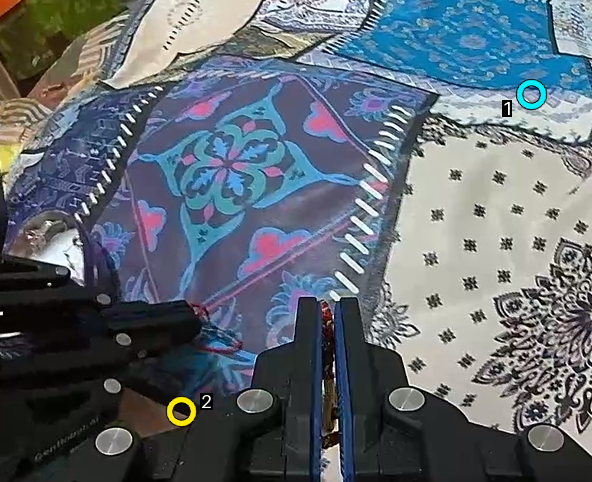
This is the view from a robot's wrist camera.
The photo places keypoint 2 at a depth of 20.3 centimetres.
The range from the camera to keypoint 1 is 30.4 centimetres.
